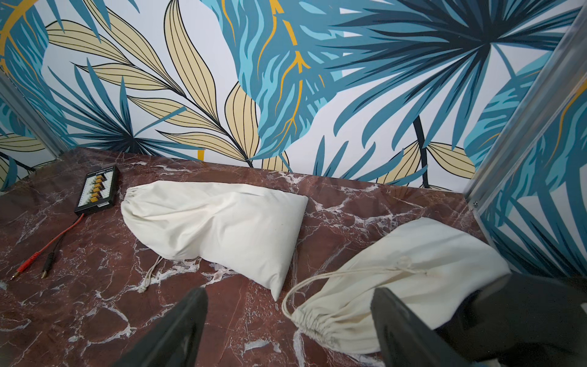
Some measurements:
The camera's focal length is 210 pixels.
How should I move, left or right, to get my gripper in line with the bag @ (235, 224)?
=> left
does the drawstring @ (145, 284) fall within 900 millimeters of gripper tips
True or false?
=> true
